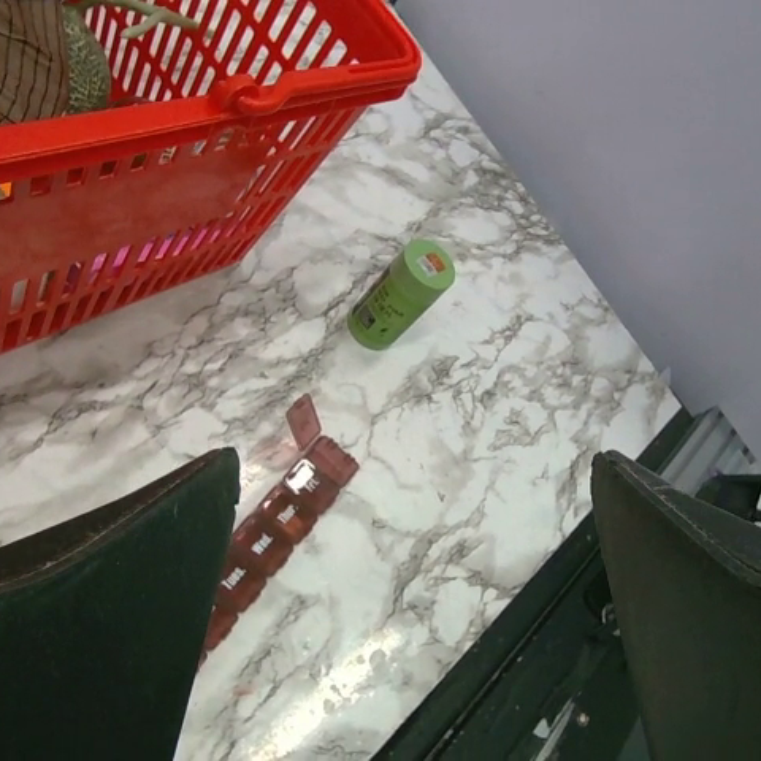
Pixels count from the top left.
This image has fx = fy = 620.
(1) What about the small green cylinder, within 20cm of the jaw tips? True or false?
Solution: false
